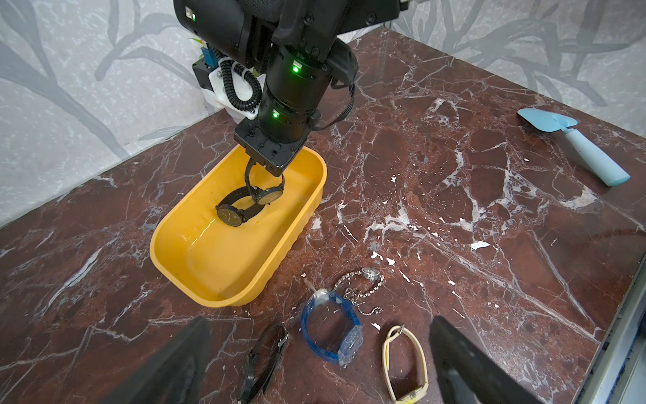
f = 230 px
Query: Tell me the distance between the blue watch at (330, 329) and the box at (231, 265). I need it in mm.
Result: ~164 mm.
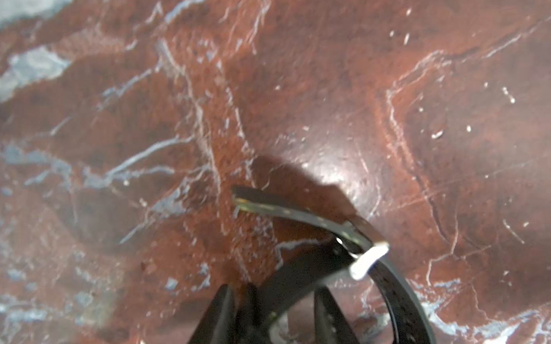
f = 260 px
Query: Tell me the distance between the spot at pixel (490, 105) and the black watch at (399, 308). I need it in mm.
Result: ~80 mm.
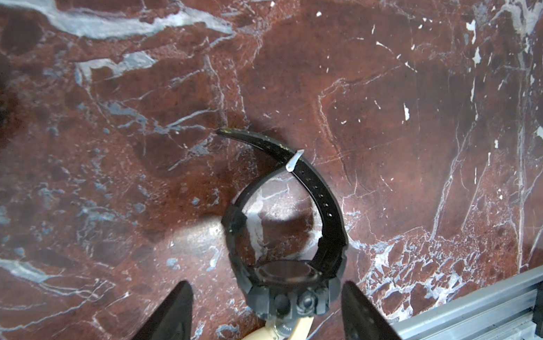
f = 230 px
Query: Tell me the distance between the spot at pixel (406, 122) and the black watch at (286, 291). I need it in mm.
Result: ~149 mm.
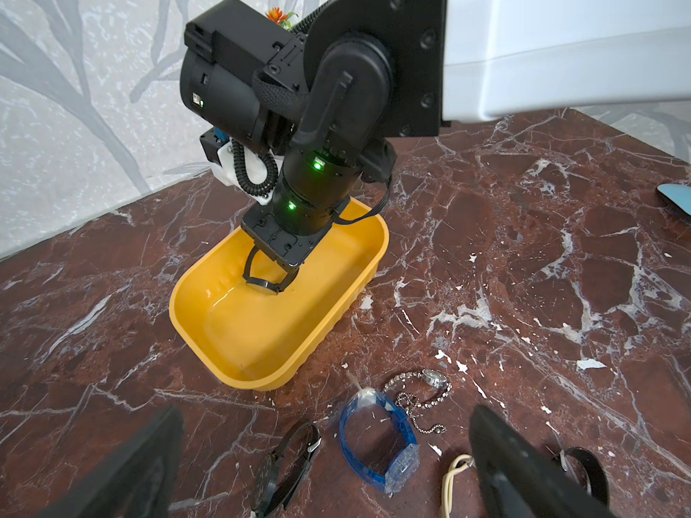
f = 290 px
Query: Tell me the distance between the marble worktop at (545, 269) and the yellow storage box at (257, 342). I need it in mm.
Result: ~374 mm.
